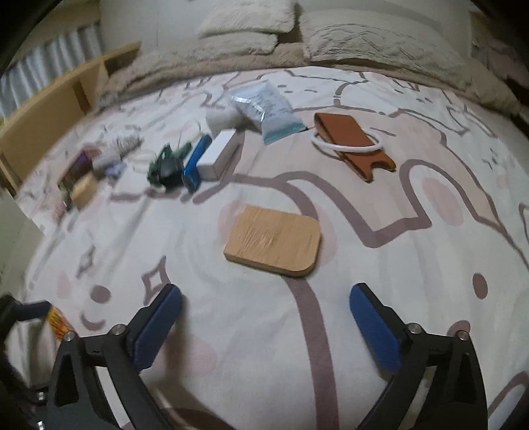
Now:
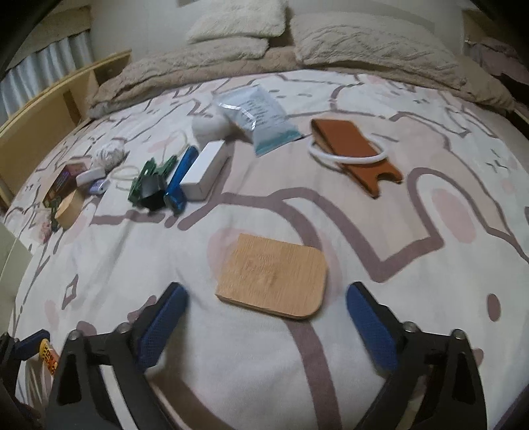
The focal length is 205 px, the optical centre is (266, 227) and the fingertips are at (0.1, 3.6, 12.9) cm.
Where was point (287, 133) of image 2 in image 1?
[293, 125]
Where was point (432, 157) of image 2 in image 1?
[426, 151]
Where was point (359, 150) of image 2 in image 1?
[357, 141]
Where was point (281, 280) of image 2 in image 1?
[280, 241]
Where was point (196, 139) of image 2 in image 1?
[210, 127]
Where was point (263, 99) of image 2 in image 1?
[272, 93]
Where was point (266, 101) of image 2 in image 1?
[275, 95]
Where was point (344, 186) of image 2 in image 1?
[341, 171]
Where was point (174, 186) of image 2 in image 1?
[190, 167]
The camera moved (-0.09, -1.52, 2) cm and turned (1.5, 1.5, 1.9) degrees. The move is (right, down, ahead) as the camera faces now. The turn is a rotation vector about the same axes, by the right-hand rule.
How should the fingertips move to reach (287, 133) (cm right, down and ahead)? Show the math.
Match in image 1: (293, 125)
Lens distortion: small
With the camera's turn undone = (293, 125) rotated by (-1.5, -1.5, -1.9) degrees = (284, 131)
Disparity in x = 284 - 287 = -3 px, too small to triangulate
Estimated depth ≈ 20.5 cm
Right of the camera ≈ 2.3 cm
Down from the camera ≈ -10.2 cm
From the fingertips = (right, down, depth) - fingertips = (2.3, -10.2, 20.5) - (0.1, 3.6, 12.9) = (2.2, -13.8, 7.6) cm
Would closing now pinch that exact spot? no
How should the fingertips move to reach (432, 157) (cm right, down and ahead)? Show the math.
Match in image 1: (426, 151)
Lens distortion: too large to triangulate
Estimated depth ≈ 16.4 cm
Right of the camera ≈ 18.8 cm
Down from the camera ≈ -7.9 cm
From the fingertips = (right, down, depth) - fingertips = (18.8, -7.9, 16.4) - (0.1, 3.6, 12.9) = (18.7, -11.5, 3.5) cm
Would closing now pinch that exact spot? no
